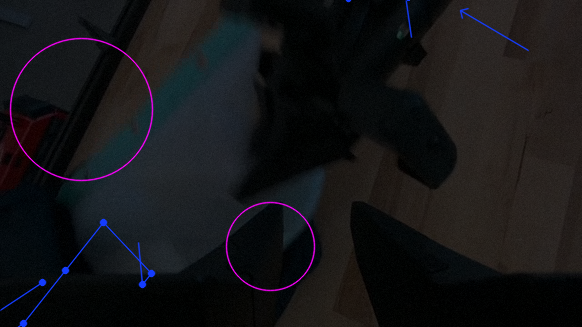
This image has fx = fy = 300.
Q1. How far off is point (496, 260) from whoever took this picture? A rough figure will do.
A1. 286 mm

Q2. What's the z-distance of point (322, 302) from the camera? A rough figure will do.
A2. 310 mm

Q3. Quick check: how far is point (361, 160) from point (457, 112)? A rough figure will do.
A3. 119 mm

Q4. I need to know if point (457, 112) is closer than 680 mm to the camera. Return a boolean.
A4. True

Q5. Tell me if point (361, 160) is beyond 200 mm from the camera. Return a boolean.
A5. True

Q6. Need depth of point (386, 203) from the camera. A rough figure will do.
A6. 320 mm

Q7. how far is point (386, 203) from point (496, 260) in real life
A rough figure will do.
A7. 115 mm

